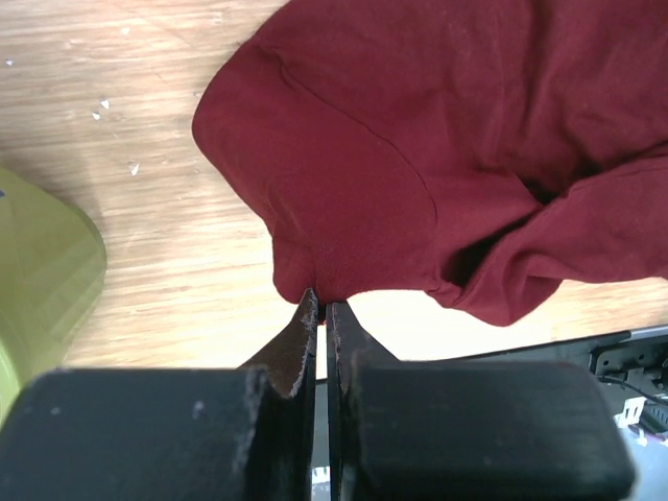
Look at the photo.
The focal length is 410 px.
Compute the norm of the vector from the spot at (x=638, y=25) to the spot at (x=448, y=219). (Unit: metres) ~0.208m
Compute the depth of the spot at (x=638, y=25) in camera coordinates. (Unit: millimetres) ~311mm
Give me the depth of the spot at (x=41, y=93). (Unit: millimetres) ~287mm
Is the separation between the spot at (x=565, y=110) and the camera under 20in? yes
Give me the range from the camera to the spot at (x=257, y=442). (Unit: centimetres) ~4.0cm
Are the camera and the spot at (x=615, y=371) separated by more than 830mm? no
